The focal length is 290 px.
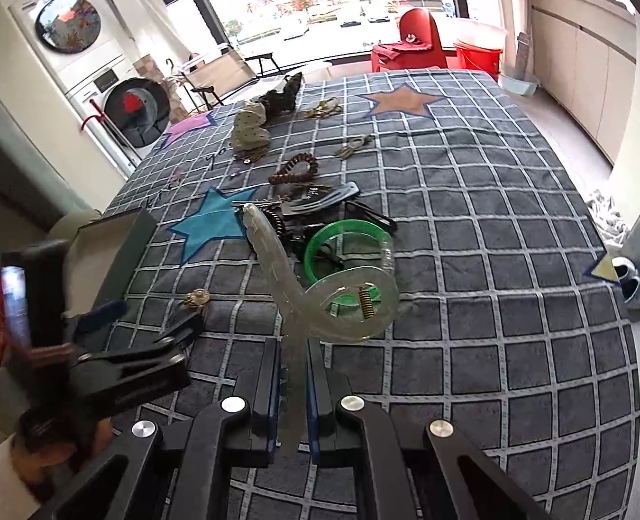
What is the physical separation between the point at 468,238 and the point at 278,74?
1812 mm

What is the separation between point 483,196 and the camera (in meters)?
0.255

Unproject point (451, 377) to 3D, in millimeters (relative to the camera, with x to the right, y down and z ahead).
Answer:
(92, 78, 173)

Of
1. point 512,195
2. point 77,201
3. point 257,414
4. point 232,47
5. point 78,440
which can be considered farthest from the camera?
point 232,47

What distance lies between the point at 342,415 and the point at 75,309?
0.435 m

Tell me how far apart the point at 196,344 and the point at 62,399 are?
5.65 inches

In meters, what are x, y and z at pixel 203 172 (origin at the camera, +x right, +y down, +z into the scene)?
(-0.180, -0.140, 0.418)

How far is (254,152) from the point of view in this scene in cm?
40.5

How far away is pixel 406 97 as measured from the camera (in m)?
0.410

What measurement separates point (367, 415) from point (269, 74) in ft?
6.633

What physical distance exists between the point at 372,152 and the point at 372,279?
0.245 m

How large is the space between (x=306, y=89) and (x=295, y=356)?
55.9cm

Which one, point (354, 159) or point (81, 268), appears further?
point (81, 268)

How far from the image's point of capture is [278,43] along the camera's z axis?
5.704 feet

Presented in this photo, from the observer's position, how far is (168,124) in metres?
1.721

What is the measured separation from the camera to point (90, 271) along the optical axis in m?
0.353

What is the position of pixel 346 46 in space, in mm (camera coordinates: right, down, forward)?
(243, -1580, 1732)

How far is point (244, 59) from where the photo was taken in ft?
5.018

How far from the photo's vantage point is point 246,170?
0.382 m

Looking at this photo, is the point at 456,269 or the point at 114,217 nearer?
the point at 456,269

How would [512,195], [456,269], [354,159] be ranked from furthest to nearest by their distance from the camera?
[354,159] → [512,195] → [456,269]

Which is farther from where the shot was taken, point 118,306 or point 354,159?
point 354,159

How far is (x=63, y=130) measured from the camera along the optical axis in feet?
2.586
